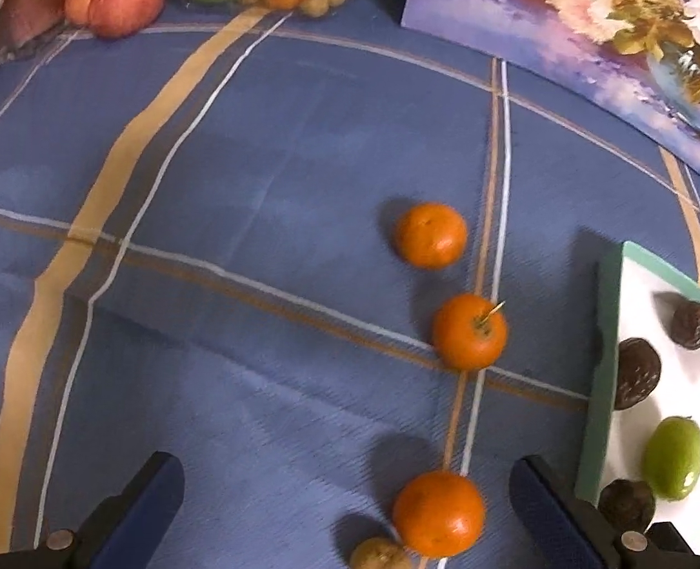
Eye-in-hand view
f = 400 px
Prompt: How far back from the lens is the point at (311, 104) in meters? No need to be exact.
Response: 0.25

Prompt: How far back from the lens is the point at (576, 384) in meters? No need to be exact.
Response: 0.19

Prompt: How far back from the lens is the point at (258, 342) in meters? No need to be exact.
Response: 0.18

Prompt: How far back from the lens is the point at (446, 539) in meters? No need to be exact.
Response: 0.13

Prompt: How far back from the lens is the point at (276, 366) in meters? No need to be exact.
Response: 0.18

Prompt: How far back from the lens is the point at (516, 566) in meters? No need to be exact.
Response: 0.15

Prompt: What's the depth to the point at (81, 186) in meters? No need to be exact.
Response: 0.21

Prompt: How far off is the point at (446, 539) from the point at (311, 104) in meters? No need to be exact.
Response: 0.26

